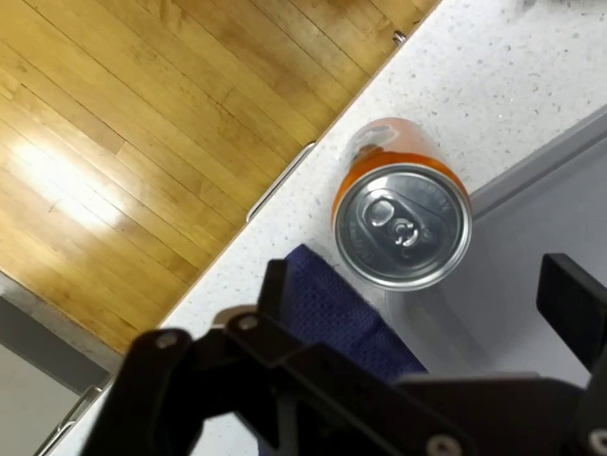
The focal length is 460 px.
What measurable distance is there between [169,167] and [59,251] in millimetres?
422

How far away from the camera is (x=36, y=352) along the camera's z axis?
53.38 inches

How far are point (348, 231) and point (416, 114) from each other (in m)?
0.117

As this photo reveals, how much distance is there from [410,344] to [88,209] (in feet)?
3.779

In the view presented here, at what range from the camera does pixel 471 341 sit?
0.301m

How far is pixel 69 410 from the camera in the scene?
1315 mm

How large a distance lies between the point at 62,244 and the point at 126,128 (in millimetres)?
394

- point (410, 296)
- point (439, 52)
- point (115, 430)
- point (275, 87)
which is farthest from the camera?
point (275, 87)

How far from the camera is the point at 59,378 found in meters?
1.351

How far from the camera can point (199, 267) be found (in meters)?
1.280

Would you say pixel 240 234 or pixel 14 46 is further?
pixel 14 46

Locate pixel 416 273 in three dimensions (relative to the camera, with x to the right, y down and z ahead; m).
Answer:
(0.045, 0.018, 0.181)

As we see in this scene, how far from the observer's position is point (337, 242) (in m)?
0.186

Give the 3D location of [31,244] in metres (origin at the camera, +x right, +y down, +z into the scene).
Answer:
(-0.746, 0.046, 1.316)

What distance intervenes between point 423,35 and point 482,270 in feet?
0.472

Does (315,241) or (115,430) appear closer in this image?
(115,430)

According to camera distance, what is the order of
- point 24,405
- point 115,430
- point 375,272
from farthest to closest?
point 24,405 → point 375,272 → point 115,430

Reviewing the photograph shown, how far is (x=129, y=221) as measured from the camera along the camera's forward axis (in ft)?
4.114

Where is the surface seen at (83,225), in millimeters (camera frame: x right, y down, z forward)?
(-587, -8, 1276)

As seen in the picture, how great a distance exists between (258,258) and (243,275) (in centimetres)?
1.6

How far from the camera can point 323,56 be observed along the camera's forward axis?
1.025 m

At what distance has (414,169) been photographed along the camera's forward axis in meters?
0.171

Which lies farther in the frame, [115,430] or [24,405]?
[24,405]
